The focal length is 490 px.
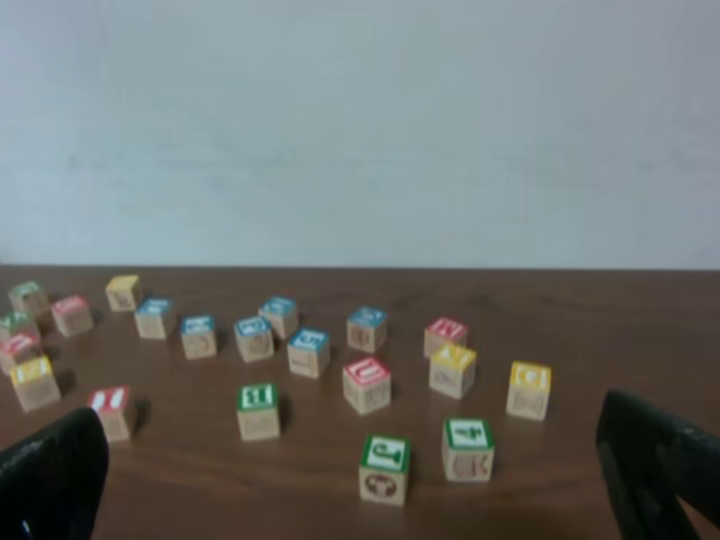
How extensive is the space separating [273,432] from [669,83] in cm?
54.1

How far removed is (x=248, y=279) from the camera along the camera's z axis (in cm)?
62.3

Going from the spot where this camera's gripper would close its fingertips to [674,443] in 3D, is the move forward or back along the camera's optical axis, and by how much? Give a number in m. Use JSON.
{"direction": "back", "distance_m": 0.018}

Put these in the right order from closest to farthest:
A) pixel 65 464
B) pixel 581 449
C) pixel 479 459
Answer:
1. pixel 65 464
2. pixel 479 459
3. pixel 581 449

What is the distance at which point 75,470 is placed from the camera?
0.270ft

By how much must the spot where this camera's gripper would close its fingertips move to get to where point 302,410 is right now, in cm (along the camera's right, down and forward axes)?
(-4.5, 8.4, 31.4)

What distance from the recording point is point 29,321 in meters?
0.492

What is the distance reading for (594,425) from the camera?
38.9 cm

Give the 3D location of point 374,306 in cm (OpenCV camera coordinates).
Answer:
(1.5, 4.2, 55.5)

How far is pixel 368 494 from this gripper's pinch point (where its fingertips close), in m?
0.261

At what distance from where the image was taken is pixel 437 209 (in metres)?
0.607

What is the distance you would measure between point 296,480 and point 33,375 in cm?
25.0

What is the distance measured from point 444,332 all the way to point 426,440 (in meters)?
0.109

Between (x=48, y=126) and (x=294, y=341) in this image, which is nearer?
(x=294, y=341)

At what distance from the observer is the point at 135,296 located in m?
0.557

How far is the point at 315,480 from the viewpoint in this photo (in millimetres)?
345

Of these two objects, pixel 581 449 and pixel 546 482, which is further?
pixel 581 449

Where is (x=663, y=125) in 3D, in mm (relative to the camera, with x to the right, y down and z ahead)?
(337, -161, 552)

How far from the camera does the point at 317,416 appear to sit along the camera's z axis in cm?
40.1

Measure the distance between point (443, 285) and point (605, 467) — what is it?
1.649 ft

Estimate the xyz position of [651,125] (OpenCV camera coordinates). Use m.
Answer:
(0.325, -0.162, 0.553)

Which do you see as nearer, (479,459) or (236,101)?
(479,459)

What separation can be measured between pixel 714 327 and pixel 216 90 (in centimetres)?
59.7

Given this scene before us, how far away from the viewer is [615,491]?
93mm

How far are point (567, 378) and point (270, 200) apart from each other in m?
0.392

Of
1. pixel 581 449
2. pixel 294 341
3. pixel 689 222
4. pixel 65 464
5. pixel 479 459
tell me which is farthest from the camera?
pixel 689 222

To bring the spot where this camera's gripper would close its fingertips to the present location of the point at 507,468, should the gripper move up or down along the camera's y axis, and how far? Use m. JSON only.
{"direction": "down", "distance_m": 0.108}
